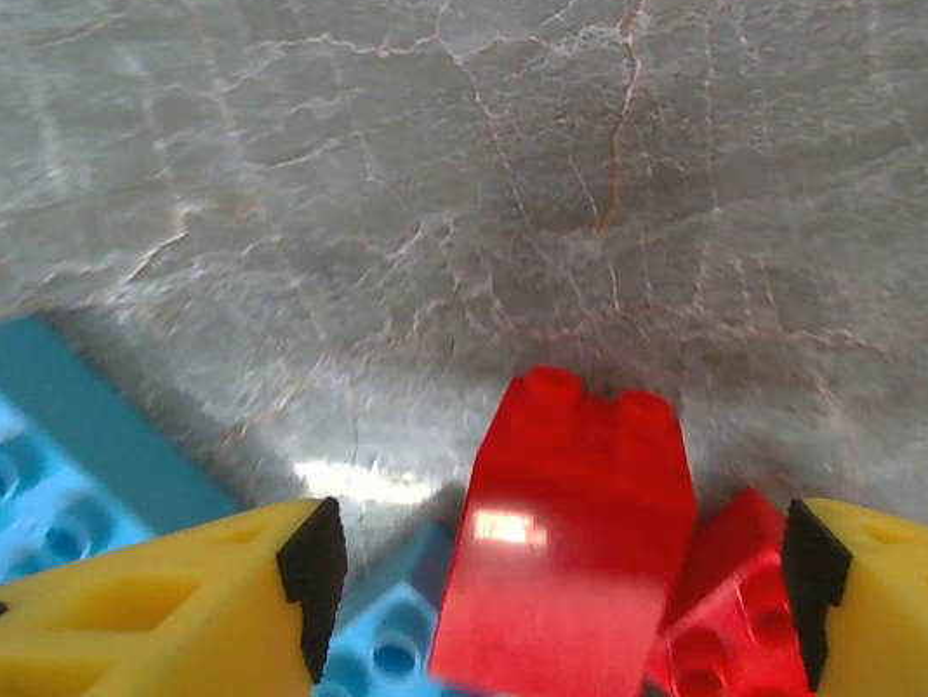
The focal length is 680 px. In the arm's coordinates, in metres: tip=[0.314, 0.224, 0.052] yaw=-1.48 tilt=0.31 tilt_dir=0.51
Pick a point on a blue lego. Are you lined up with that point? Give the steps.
Blue lego: at (91, 484)
Going straight down, the gripper lands at: (563, 526)
Error right in the image ≈ -0.083 m
Error up in the image ≈ -0.005 m, ignoring height (the point only appears above the landing spot because of the viewpoint)
Image right, in the arm's axes = (cos(yaw), sin(yaw)) = (cos(-1.48), sin(-1.48)) = (0.091, -0.996)
Image up, in the arm's axes = (-sin(yaw), cos(yaw)) = (0.996, 0.091)
Move = error right × image right + error up × image up = -0.083 × (0.091, -0.996) + (-0.005) × (0.996, 0.091) = (-0.013, 0.082) m
Target = tip + move = (0.314, 0.224) + (-0.013, 0.082) = (0.301, 0.306) m
Distance to move = √((-0.013)² + 0.082²) = 0.083 m
Lined up (within 0.02 m)? 0.083 ≥ 0.02, so no
